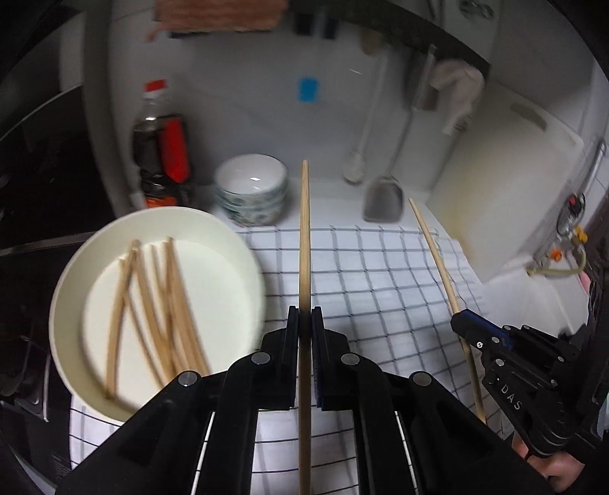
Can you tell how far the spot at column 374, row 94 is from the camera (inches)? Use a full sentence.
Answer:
The camera is separated from the spot at column 374, row 94 by 13.3 inches.
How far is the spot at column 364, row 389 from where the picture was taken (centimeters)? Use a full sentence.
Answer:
In this image, the depth of the spot at column 364, row 389 is roughly 6.1 centimeters.
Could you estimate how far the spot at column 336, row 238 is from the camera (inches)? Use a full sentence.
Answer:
The range from the camera to the spot at column 336, row 238 is 15.6 inches.
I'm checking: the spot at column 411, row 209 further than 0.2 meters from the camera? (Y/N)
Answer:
Y
